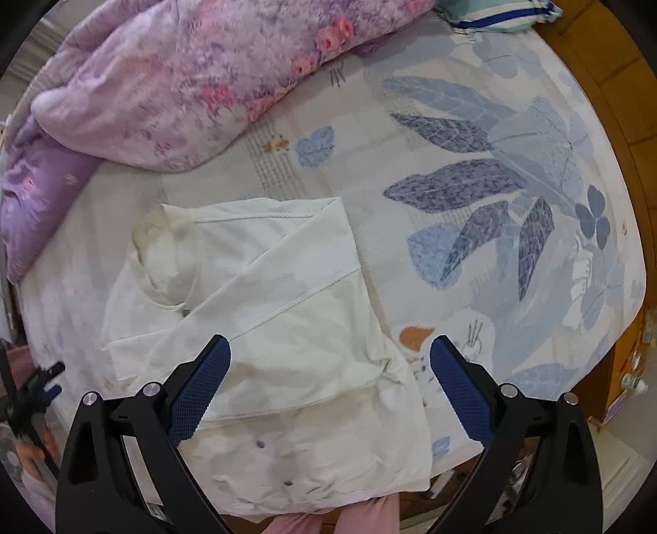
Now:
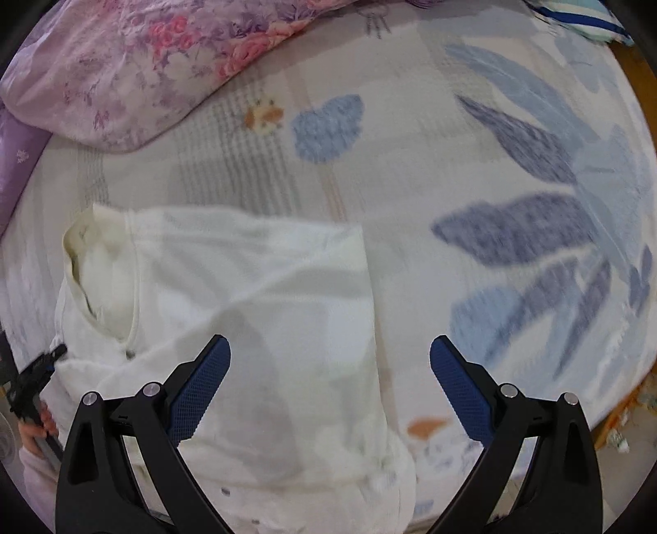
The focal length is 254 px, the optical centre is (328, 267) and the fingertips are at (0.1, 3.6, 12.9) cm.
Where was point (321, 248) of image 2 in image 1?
[320, 212]
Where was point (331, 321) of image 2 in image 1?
[331, 252]
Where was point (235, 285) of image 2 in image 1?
[270, 241]
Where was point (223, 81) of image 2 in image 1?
[249, 125]
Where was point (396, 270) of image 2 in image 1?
[366, 219]
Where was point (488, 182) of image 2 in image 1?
[417, 161]
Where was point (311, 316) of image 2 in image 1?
[319, 251]
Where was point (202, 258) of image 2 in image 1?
[247, 228]
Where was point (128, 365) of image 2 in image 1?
[184, 320]
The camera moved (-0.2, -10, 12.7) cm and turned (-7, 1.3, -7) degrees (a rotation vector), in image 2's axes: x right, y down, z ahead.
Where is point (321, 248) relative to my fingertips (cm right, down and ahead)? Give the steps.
Same point in image 1: (320, 212)
Lens distortion: small
Without the rotation = (320, 212) rotated by (7, -1.3, 7) degrees = (323, 178)
Shift in y = 178 − 248 = -70 px
Pixels from centre = 178 − 267 = -89 px
Depth = (focal length × move down − pixels from centre × move ahead) ÷ shift = (254 × (-10) − (-89) × 12.7) ÷ (-70) = (-2540 − (-1130.3)) ÷ (-70) = -1409.7 ÷ (-70) = 20.1 cm
Right of the camera = (x − centre x) × depth ÷ focal length = (321 − 328) × 20.1 ÷ 254 = -0.6 cm
Down from the camera = (y − centre y) × depth ÷ focal length = (248 − 267) × 20.1 ÷ 254 = -1.5 cm
Offset = (right, down, depth) − fingertips = (-0.6, -1.5, 20.1) − (0.1, 3.6, 12.9) = (-0.7, -5.1, 7.2) cm
Is that point where the fingertips would close? no
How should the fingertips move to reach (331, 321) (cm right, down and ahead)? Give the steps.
Same point in image 1: (331, 252)
Lens distortion: small
Without the rotation = (331, 252) rotated by (7, -1.3, 7) degrees = (329, 221)
Shift in y = 221 − 321 = -100 px
Pixels from centre = 221 − 267 = -46 px
Depth = (focal length × move down − pixels from centre × move ahead) ÷ shift = (254 × (-10) − (-46) × 12.7) ÷ (-100) = (-2540 − (-584.2)) ÷ (-100) = -1955.8 ÷ (-100) = 19.6 cm
Right of the camera = (x − centre x) × depth ÷ focal length = (331 − 328) × 19.6 ÷ 254 = 0.2 cm
Down from the camera = (y − centre y) × depth ÷ focal length = (321 − 267) × 19.6 ÷ 254 = 4.2 cm
Offset = (right, down, depth) − fingertips = (0.2, 4.2, 19.6) − (0.1, 3.6, 12.9) = (0.1, 0.6, 6.7) cm
Is that point where the fingertips would close? no
